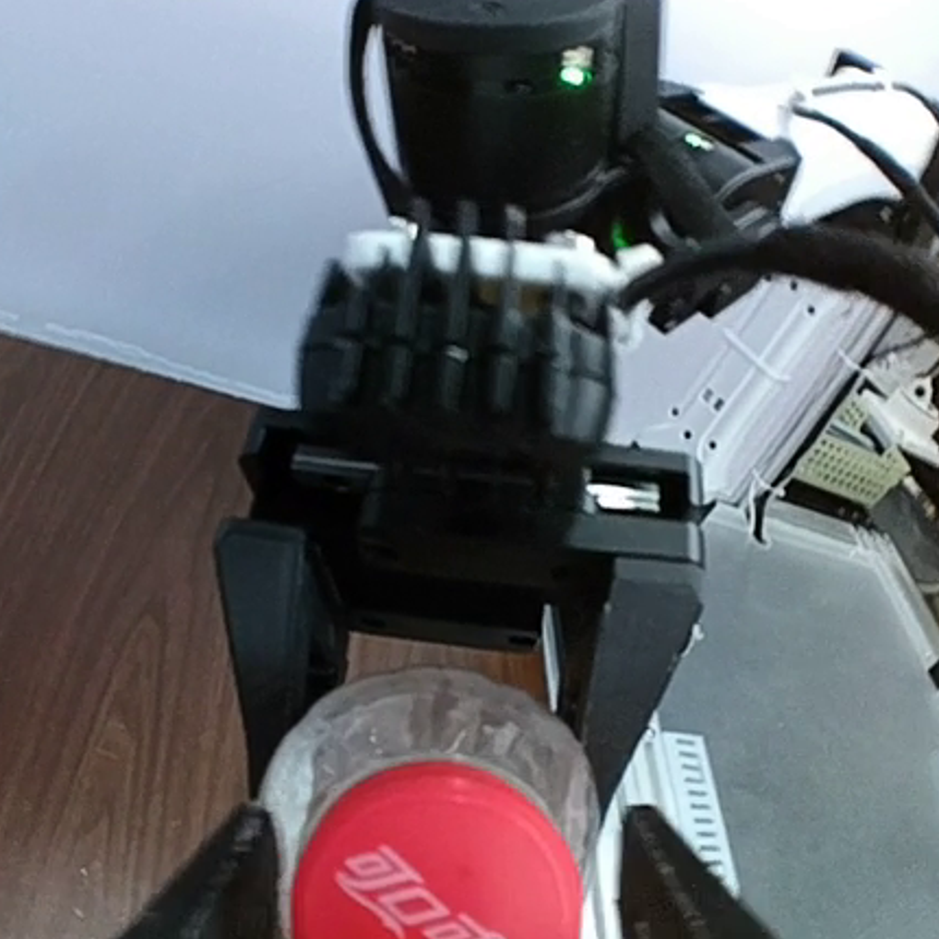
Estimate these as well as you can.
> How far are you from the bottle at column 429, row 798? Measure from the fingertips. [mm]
34
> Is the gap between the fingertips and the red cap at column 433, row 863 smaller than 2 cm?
Nope.
